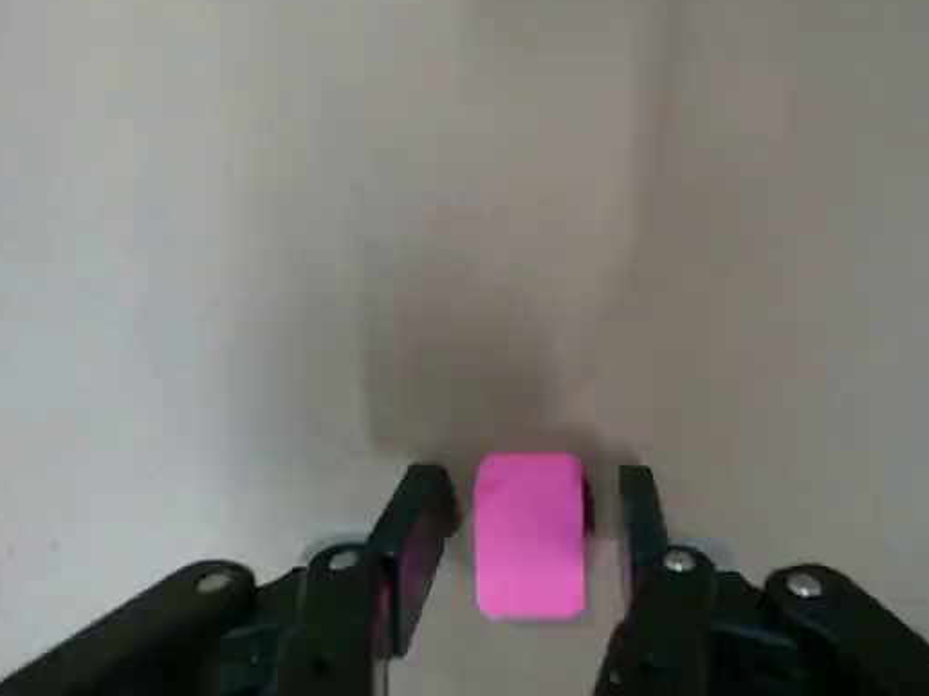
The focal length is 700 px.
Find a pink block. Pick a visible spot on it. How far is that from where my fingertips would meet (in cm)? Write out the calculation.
Where the fingertips would meet: pixel (532, 500), depth ~ 15.6 cm
Pink block: pixel (527, 493), depth ~ 14.7 cm
Ahead = object depth - fingertip depth = 14.7 - 15.6 = -0.9 cm
Right of the fingertips ~ -0.1 cm
Down from the fingertips ~ -0.4 cm
Total distance = sqrt(ahead**2 + right**2 + down**2) = sqrt((-0.9)**2 + (-0.1)**2 + (-0.4)**2) = 1.0 cm
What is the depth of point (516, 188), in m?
0.146
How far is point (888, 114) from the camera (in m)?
0.142
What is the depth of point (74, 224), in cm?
14.9
